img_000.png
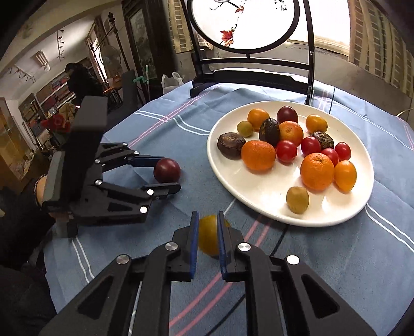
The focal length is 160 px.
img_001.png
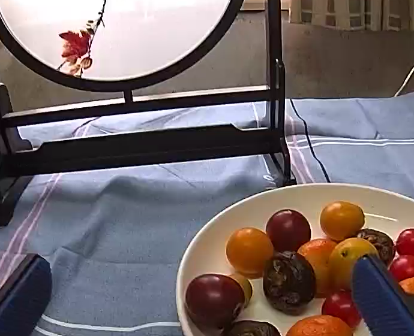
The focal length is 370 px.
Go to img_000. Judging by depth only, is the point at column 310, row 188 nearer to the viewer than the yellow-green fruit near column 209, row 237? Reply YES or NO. NO
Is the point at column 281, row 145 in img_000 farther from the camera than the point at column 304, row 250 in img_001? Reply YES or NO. NO
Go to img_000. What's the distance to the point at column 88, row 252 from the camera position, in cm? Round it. 17 cm
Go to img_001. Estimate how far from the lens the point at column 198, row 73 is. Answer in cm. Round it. 111 cm
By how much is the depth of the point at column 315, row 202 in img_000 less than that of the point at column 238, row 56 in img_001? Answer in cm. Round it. 93 cm
